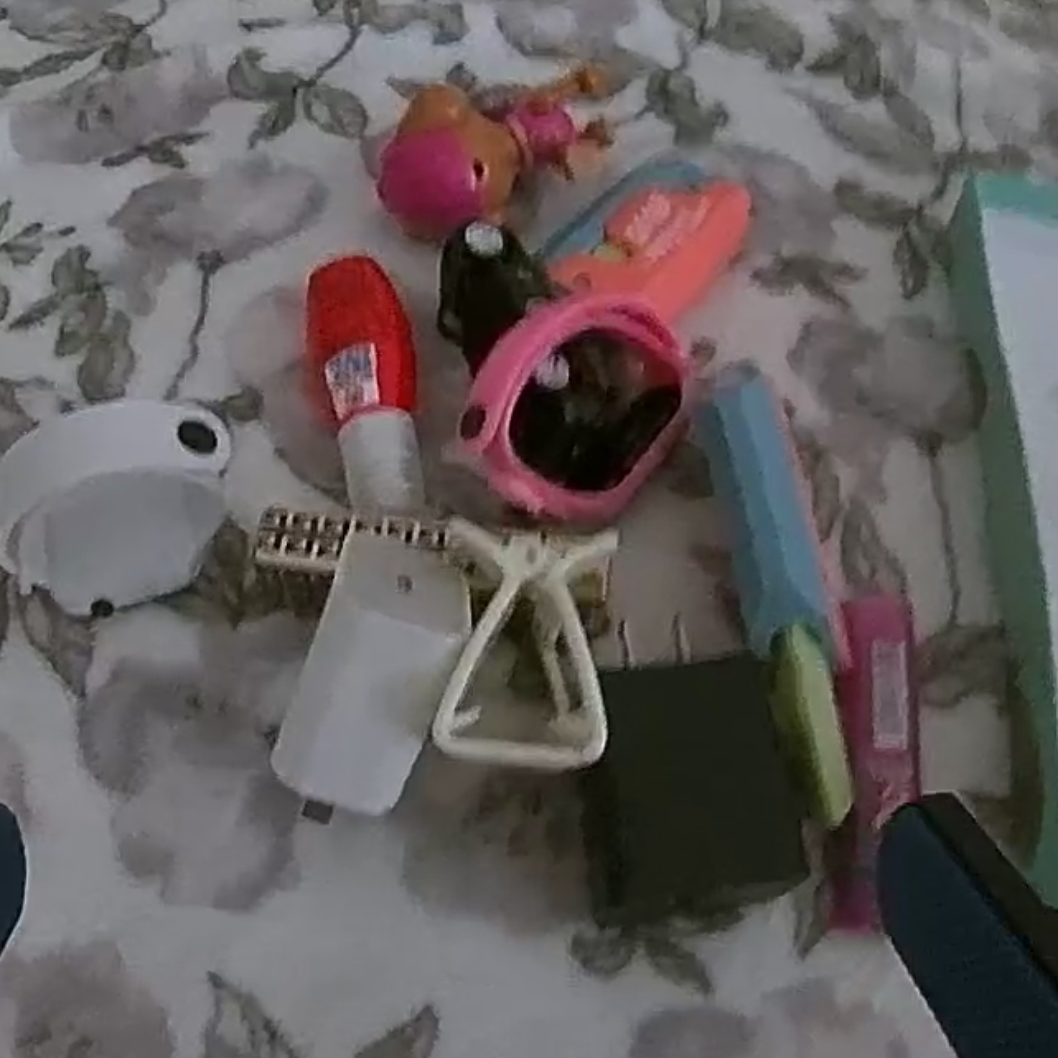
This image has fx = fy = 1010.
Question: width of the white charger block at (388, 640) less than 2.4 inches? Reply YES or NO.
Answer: YES

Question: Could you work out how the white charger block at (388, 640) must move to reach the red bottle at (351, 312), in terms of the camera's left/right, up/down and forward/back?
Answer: left 0.5 inches, up 2.9 inches and forward 3.0 inches

